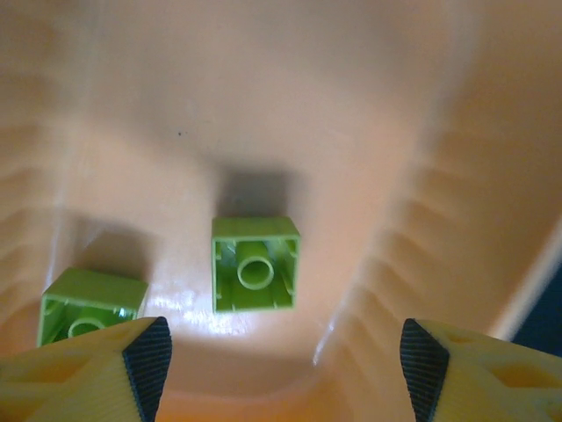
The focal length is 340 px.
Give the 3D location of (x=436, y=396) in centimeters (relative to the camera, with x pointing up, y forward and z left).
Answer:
(-4.2, 7.7, -3.5)

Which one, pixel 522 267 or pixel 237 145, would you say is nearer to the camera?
pixel 522 267

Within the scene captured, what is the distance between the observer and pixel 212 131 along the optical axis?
0.425ft

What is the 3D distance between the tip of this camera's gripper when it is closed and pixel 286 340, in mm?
82

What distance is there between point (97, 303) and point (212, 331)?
57 millimetres

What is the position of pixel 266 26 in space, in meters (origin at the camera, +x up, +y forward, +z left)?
(0.065, 0.120, 0.005)

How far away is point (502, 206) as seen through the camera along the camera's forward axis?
0.110 m

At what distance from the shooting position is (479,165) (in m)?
0.123

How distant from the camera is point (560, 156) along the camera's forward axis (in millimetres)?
98

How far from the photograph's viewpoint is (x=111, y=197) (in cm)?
13.1

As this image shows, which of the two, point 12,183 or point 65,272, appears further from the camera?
point 65,272

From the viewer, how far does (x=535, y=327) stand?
0.646 ft

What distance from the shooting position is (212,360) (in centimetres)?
16.5

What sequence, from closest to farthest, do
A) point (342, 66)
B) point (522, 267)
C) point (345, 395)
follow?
point (522, 267), point (342, 66), point (345, 395)

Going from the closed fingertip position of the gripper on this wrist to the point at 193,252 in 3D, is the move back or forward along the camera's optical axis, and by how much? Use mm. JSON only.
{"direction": "forward", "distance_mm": 51}

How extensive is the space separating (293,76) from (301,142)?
0.99 inches

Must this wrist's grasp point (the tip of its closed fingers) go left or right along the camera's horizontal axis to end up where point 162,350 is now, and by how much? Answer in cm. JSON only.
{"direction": "left", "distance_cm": 3.3}

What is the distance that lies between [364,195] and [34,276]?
0.140m

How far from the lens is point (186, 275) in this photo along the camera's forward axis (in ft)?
0.484

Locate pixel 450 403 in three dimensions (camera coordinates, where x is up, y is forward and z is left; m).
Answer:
(-0.040, 0.071, -0.035)

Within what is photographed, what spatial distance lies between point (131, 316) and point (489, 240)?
0.417 feet

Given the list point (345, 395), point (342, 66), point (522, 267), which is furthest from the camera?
point (345, 395)

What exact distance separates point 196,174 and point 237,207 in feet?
0.069

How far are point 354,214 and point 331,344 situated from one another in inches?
2.79

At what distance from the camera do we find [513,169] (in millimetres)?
110

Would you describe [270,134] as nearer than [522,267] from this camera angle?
No

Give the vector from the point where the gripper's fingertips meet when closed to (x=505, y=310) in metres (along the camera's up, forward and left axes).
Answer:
(0.004, 0.007, -0.065)
